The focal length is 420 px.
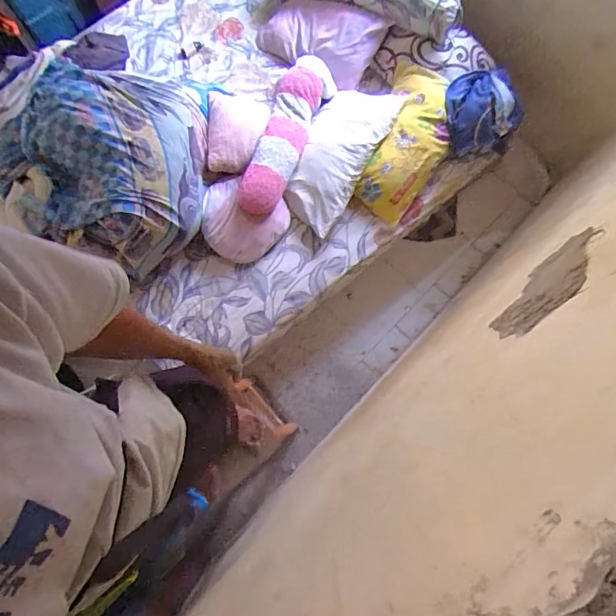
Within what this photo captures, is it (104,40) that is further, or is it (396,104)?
(104,40)

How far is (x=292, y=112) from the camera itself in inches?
75.58

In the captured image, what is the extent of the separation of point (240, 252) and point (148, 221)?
417mm

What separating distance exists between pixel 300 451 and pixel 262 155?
1386 millimetres

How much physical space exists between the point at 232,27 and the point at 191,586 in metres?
2.531

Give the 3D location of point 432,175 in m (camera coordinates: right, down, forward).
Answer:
(0.549, -0.585, 1.870)

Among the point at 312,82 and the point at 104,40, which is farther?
the point at 104,40

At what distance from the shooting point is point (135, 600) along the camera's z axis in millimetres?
1286

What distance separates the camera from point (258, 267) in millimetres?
1877

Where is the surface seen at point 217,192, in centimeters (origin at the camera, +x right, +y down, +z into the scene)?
(-39.8, -50.7, 185.5)

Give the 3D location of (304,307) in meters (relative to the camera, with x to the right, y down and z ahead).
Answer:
(-0.014, -0.004, 1.830)

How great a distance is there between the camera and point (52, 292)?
0.336 metres

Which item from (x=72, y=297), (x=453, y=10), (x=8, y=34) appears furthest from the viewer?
(x=8, y=34)

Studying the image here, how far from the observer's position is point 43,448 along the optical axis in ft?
0.942

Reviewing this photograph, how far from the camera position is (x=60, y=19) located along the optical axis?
2.225m

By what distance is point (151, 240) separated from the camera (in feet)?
5.495

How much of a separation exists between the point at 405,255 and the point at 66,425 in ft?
6.948

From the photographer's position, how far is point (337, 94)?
198.1cm

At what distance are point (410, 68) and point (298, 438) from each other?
1798mm

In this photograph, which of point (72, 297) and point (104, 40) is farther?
point (104, 40)

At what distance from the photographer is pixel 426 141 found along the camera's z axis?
6.082 ft

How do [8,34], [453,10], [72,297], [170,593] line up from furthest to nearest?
[8,34], [453,10], [170,593], [72,297]

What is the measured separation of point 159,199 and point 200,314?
1.664 feet
